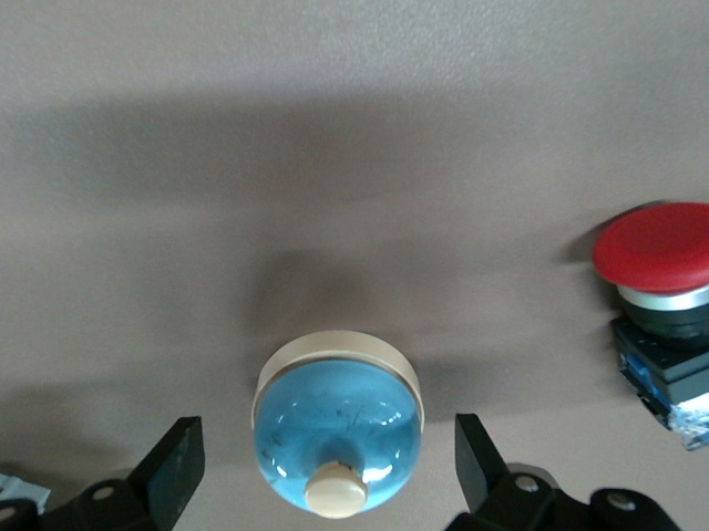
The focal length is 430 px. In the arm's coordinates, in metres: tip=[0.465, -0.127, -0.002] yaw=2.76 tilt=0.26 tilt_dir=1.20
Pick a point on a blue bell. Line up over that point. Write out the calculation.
Blue bell: pixel (336, 435)
Where the gripper would land: (328, 423)
Gap right in the image ≈ 0.004 m
Gap up in the image ≈ 0.019 m (measured parallel to the ground, though from here the point appears below the landing spot)
Image right, in the arm's axes = (cos(yaw), sin(yaw)) = (cos(2.76), sin(2.76)) = (-0.928, 0.372)
Image up, in the arm's axes = (-sin(yaw), cos(yaw)) = (-0.372, -0.928)
Move = gap right × image right + gap up × image up = 0.004 × (-0.928, 0.372) + 0.019 × (-0.372, -0.928) = (-0.011, -0.016) m
Goal = tip + move = (0.465, -0.127) + (-0.011, -0.016) = (0.454, -0.143) m
Distance to move = √((-0.011)² + (-0.016)²) = 0.019 m
Lined up before the move (within 0.02 m)? 0.019 < 0.02, so yes
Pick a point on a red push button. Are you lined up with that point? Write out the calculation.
Red push button: pixel (660, 298)
Where the gripper would land: (328, 423)
Gap right in the image ≈ 0.096 m
Gap up in the image ≈ 0.063 m
Image right, in the arm's axes = (cos(yaw), sin(yaw)) = (cos(2.76), sin(2.76)) = (-0.928, 0.372)
Image up, in the arm's axes = (-sin(yaw), cos(yaw)) = (-0.372, -0.928)
Move = gap right × image right + gap up × image up = 0.096 × (-0.928, 0.372) + 0.063 × (-0.372, -0.928) = (-0.113, -0.023) m
Goal = tip + move = (0.465, -0.127) + (-0.113, -0.023) = (0.352, -0.150) m
Distance to move = √((-0.113)² + (-0.023)²) = 0.115 m
Lined up (within 0.02 m)? 0.115 ≥ 0.02, so no
